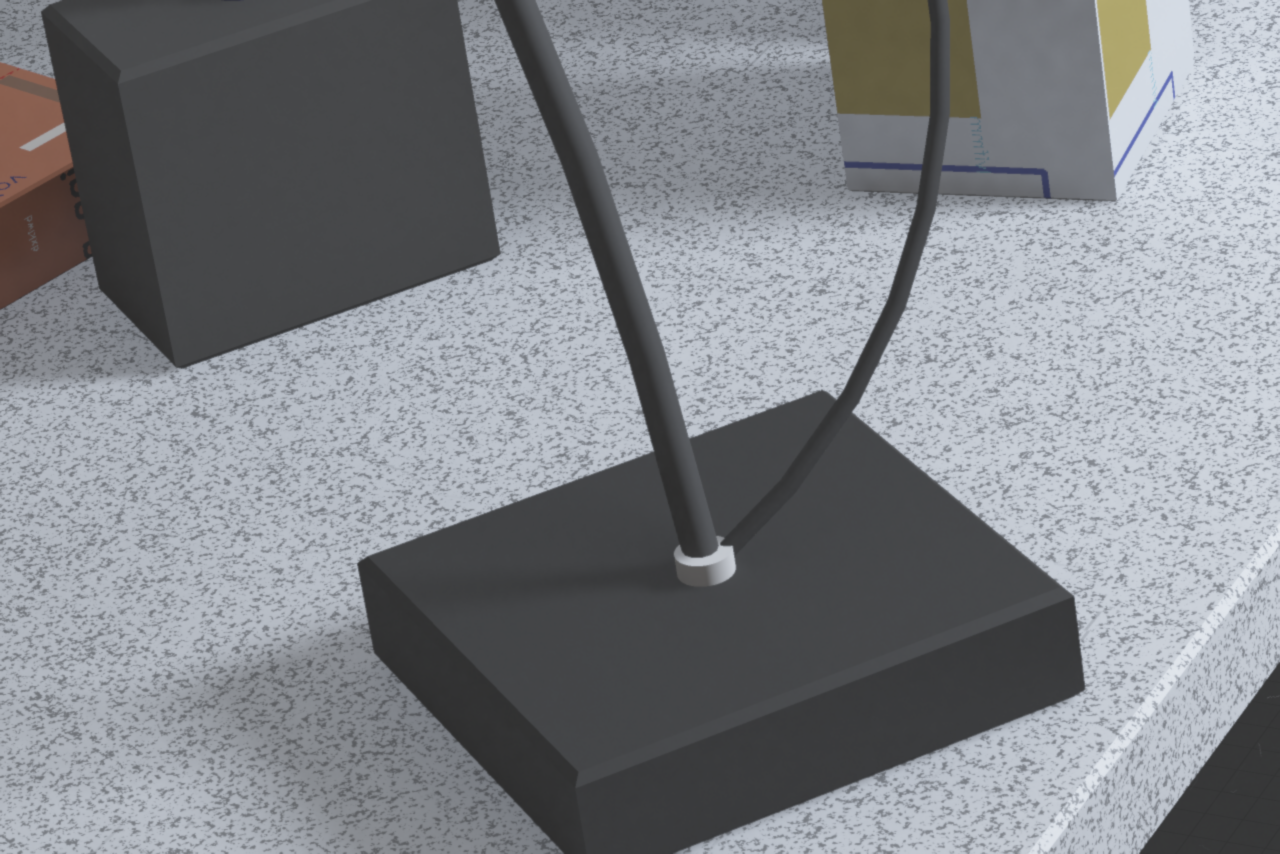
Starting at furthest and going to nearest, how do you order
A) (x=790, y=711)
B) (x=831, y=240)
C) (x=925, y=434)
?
(x=831, y=240), (x=925, y=434), (x=790, y=711)

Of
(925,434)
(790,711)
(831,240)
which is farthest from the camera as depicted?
(831,240)

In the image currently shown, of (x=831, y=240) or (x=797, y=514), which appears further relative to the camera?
(x=831, y=240)

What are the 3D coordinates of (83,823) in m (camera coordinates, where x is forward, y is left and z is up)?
(1.185, 0.115, -0.082)

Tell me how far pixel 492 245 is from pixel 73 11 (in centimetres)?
11.6

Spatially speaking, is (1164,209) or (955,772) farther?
(1164,209)

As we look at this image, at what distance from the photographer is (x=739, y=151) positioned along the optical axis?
1.413 meters

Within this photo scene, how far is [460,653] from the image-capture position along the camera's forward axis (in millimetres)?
1172

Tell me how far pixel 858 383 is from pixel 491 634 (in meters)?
0.092

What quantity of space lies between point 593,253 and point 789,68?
11.57 inches

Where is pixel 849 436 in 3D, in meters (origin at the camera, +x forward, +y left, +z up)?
(1.227, -0.045, -0.002)

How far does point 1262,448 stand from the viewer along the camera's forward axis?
4.105 ft

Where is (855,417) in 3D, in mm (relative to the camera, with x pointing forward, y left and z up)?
(1234, -47, 2)

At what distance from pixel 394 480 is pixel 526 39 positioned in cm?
17.1

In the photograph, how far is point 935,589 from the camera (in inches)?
45.96

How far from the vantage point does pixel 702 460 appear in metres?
1.227

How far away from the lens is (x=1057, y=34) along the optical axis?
4.406 feet

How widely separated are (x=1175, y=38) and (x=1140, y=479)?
188 mm

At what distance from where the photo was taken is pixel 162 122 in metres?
1.323

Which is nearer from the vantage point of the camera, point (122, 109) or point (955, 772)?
point (955, 772)

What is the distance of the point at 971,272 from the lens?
4.399ft

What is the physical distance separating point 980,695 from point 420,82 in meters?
0.262

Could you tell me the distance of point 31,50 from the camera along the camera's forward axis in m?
1.524
